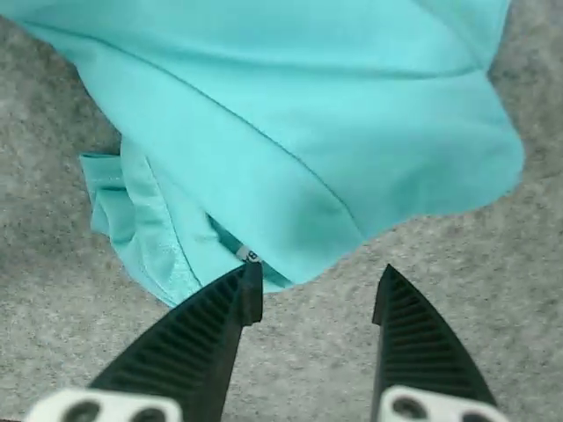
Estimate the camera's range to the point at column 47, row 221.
I'd say 18.5 centimeters.
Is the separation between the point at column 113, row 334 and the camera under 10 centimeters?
No
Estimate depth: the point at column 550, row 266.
Approximately 19.1 centimeters.
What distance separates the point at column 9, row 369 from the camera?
Approximately 23.2 centimeters.
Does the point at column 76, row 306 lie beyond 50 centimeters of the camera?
No
